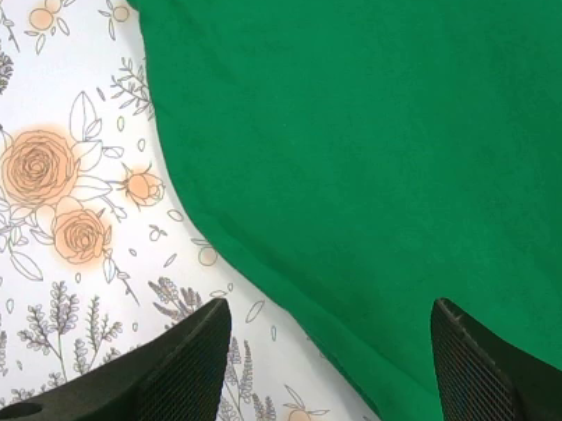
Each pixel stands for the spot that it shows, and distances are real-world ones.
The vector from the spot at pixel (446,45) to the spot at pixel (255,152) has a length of 11 centimetres.
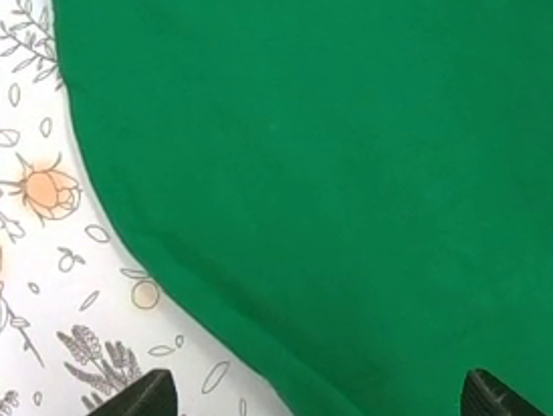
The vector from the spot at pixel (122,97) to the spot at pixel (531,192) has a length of 13 centimetres.
